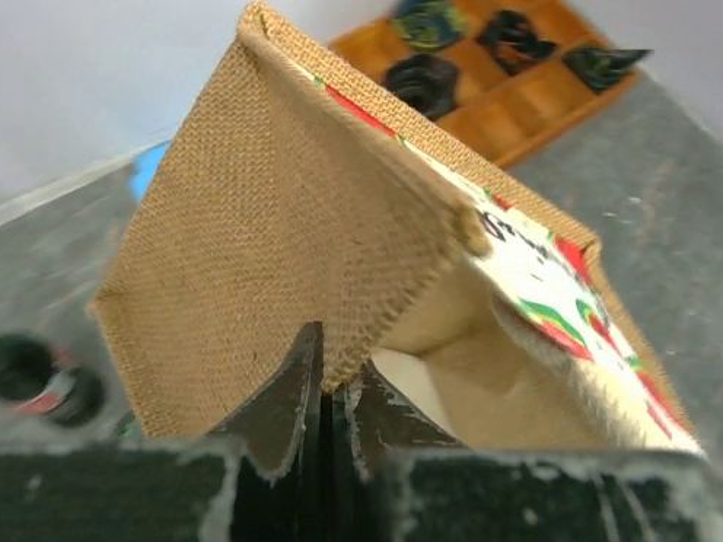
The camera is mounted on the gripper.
The spot at column 76, row 262 sits 0.61 m from the camera.
Between the spot at column 649, row 228 and the spot at column 280, row 346, the one that lies farther from the camera is the spot at column 649, row 228.
Measured point to point, the spot at column 76, row 262 and the spot at column 395, row 434 are 0.62 m apart.
The spot at column 535, row 70 appears at a camera distance of 0.76 m.
The photo places the spot at column 282, row 446 at a depth of 0.07 m.
Looking through the camera, the spot at column 395, row 434 is about 0.08 m away.
From the viewpoint of this photo, the spot at column 468, row 2 is 0.81 m away.
The vector from the spot at column 280, row 346 to the spot at column 468, row 2 has a length of 0.79 m.
